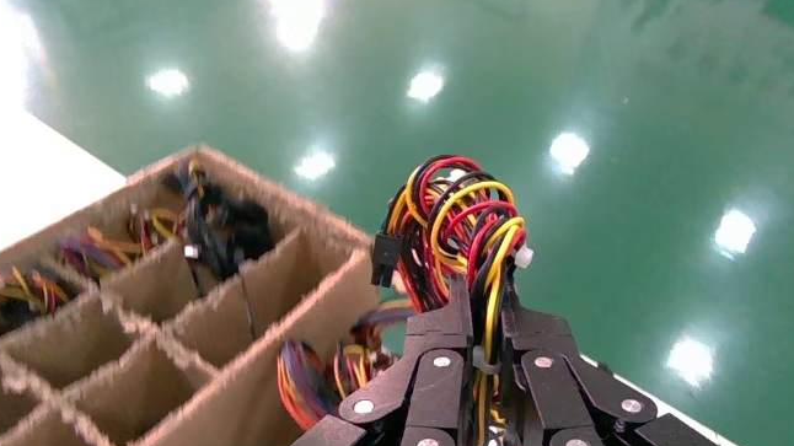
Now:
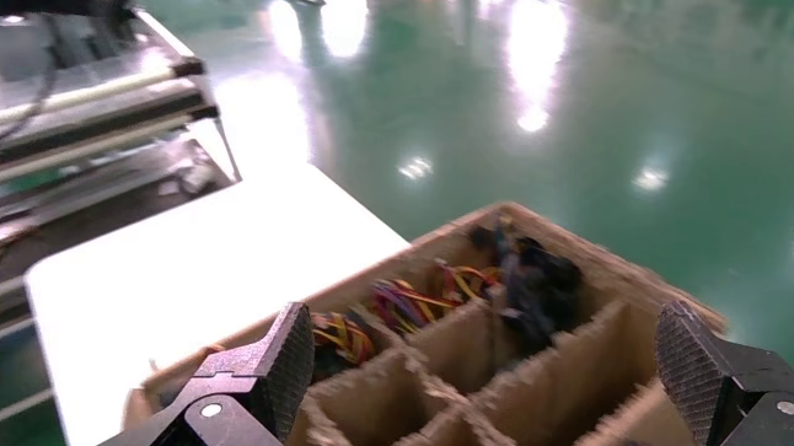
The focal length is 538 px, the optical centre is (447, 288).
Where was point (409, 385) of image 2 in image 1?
[108, 322]
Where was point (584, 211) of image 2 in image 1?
[348, 130]
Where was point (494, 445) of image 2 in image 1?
[183, 360]
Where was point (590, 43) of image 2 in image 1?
out of view
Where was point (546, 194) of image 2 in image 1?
[310, 113]
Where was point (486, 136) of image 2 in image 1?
[242, 50]
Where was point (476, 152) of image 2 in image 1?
[232, 68]
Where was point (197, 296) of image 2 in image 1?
out of view
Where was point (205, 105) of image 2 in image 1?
out of view
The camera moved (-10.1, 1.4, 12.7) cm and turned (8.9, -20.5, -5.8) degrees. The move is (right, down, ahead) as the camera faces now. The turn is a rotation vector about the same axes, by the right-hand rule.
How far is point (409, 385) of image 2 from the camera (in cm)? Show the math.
In image 1: (108, 322)
Lens distortion: small
Without the rotation = (108, 322) rotated by (-8.9, 20.5, 5.8) degrees = (327, 376)
Shift in x = 327 - 409 = -82 px
Pixels from centre = 327 - 447 = -120 px
Depth = (focal length * move right - pixels from centre * move ahead) / shift = (538 * (-10.1) - (-120) * 12.7) / (-82) = (-5433.8 - (-1524)) / (-82) = -3909.8 / (-82) = 47.7 cm
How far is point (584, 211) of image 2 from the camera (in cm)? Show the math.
In image 1: (348, 130)
Lens distortion: small
Without the rotation = (348, 130) rotated by (-8.9, 20.5, 5.8) degrees = (555, 219)
Shift in x = 555 - 584 = -29 px
Pixels from centre = 555 - 447 = 108 px
Depth = (focal length * move right - pixels from centre * move ahead) / shift = (538 * (-10.1) - 108 * 12.7) / (-29) = (-5433.8 - 1371.6) / (-29) = -6805.4 / (-29) = 234.7 cm
